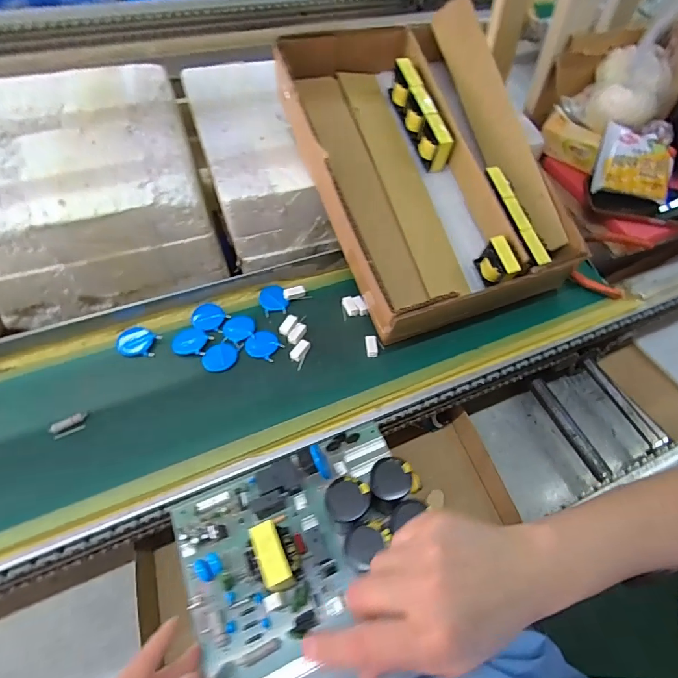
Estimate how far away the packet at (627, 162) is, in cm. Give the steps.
Edges: (595, 163), (674, 163)
Real size ≈ 10.3 cm
Size in the image = 674 − 595 = 79 px
Focal length ≈ 420 px
Distance = focal length × real size ÷ size in the image = 420 × 10.3 ÷ 79 = 54.8 cm
